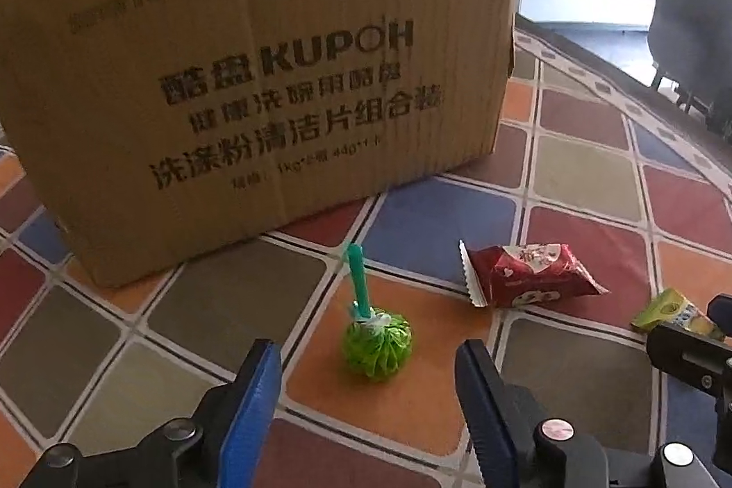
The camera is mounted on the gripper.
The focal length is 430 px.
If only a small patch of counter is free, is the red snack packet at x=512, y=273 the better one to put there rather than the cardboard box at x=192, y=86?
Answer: yes
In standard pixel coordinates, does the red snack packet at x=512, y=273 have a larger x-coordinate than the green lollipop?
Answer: yes
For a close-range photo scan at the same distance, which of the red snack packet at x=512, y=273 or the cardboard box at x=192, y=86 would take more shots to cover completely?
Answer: the cardboard box
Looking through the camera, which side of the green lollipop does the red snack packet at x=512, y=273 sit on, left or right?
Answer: right
